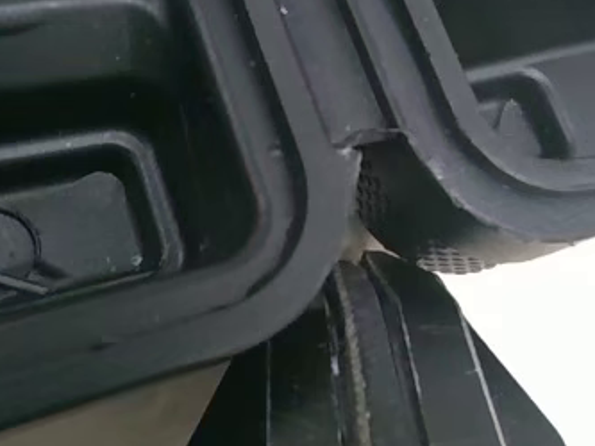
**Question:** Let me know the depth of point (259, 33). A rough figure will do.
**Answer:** I'd estimate 0.07 m.

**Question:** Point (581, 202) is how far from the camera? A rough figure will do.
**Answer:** Its depth is about 0.07 m.

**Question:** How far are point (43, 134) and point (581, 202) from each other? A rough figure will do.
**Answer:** My estimate is 0.06 m.

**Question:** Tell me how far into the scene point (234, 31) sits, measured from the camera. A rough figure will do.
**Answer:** Looks like 0.07 m.

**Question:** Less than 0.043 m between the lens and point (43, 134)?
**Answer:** no

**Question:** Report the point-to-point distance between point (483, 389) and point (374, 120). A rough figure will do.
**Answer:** My estimate is 0.03 m.

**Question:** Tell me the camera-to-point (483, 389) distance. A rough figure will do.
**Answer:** About 0.07 m from the camera.

